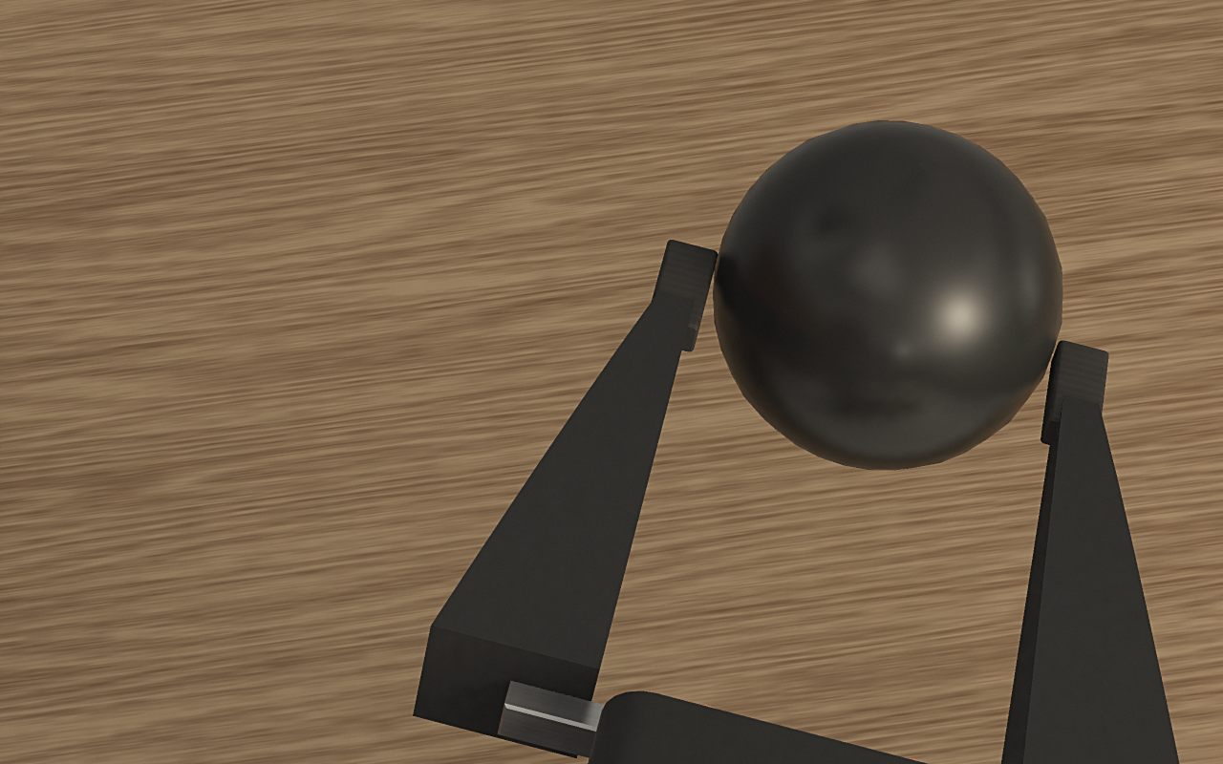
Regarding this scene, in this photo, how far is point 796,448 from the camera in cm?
232.2

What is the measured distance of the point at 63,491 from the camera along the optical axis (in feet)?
7.70

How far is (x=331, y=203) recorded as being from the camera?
252.8 cm

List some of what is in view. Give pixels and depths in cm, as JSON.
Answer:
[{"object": "ball", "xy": [888, 295], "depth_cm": 59.9}]

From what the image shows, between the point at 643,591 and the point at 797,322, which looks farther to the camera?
the point at 643,591

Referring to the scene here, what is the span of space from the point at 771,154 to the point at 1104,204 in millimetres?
257

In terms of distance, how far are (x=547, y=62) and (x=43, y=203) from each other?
0.41 meters

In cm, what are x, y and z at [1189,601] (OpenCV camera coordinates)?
(38.4, 14.6, 220.3)

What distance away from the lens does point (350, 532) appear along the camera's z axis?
7.546 feet

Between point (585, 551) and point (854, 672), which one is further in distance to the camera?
point (854, 672)

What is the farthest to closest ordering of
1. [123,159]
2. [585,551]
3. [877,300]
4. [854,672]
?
[123,159] → [854,672] → [877,300] → [585,551]

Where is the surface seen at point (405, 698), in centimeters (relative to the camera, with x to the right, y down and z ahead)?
(-13.7, 21.0, 219.7)

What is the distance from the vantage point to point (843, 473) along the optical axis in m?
2.30

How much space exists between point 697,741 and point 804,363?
104 millimetres

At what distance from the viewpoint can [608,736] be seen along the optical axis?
52.6 centimetres

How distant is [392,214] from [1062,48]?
1.775ft

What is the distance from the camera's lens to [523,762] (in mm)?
2153

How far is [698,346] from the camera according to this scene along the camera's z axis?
7.863 feet
